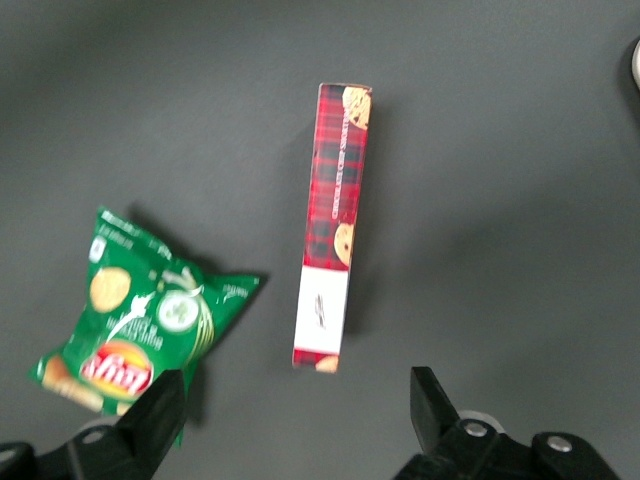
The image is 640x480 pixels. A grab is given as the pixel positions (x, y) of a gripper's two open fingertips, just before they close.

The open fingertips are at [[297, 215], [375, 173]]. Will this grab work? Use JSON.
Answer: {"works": true}

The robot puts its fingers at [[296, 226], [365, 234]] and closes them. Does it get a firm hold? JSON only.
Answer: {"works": true}

